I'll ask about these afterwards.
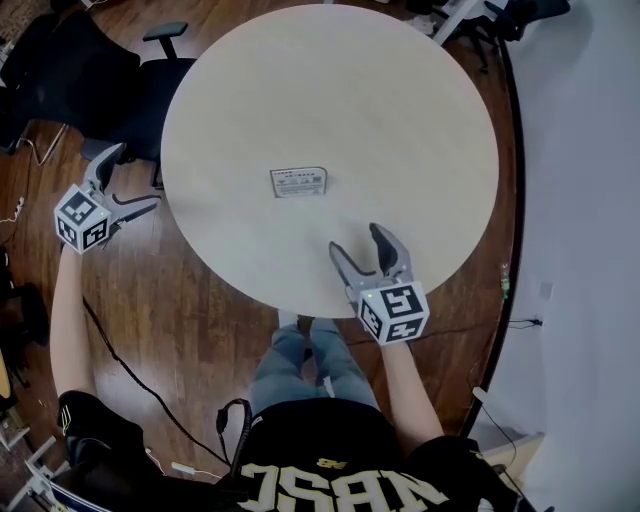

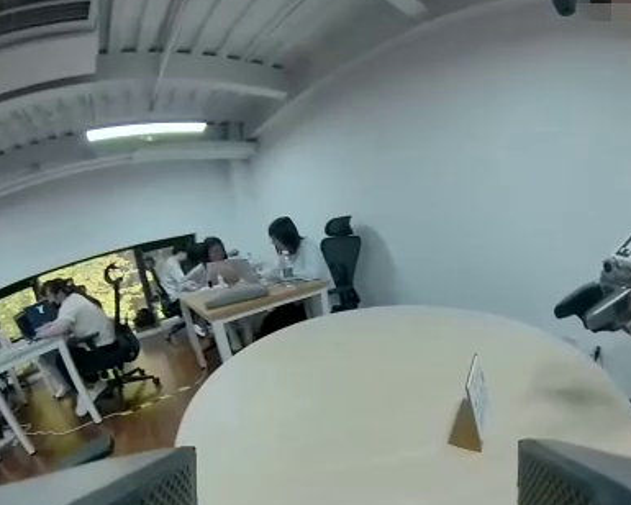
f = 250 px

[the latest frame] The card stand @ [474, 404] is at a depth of 0.24 m.
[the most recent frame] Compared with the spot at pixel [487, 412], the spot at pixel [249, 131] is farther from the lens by 3.21 m.
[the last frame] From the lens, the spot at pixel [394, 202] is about 1.97 m away.
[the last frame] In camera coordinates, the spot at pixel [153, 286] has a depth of 3.63 m.
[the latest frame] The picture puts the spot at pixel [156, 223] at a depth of 3.56 m.
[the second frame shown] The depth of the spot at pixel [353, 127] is 2.21 m.
